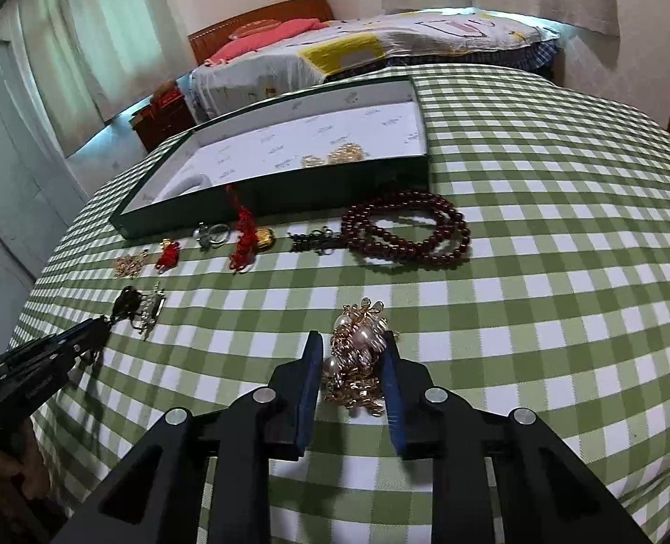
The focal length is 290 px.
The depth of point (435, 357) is 4.7 in.
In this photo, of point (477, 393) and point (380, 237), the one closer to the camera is point (477, 393).
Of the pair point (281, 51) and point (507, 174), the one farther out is point (281, 51).
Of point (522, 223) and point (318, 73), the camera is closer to point (522, 223).
